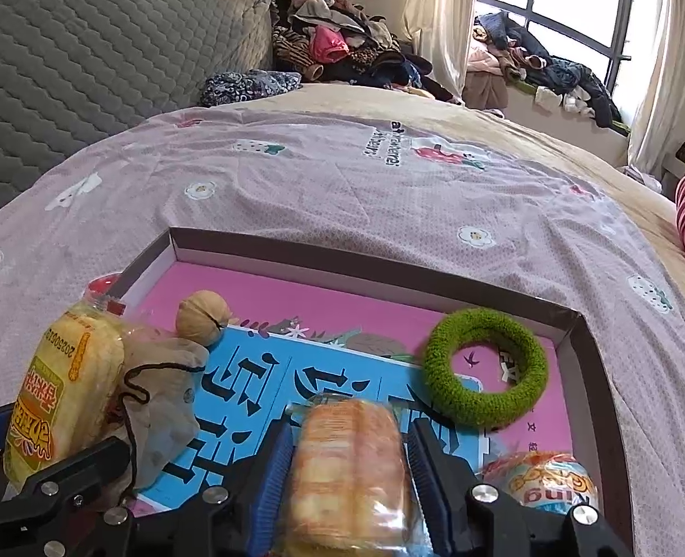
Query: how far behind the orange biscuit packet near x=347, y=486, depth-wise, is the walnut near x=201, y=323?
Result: Around 87 millimeters.
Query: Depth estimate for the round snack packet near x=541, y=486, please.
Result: Around 89 millimeters.
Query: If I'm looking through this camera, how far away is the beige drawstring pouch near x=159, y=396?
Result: Around 127 millimeters.
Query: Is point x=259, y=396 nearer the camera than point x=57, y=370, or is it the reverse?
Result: Point x=57, y=370.
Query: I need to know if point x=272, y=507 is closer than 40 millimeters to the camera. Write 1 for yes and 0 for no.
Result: 0
